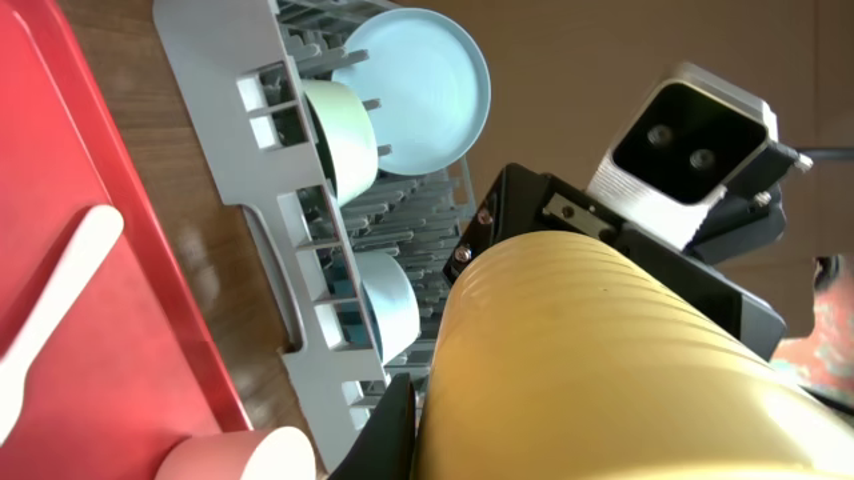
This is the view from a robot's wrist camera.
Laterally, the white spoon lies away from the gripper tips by 7.8 inches to the left.
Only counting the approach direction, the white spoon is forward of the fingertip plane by 6.5 inches.
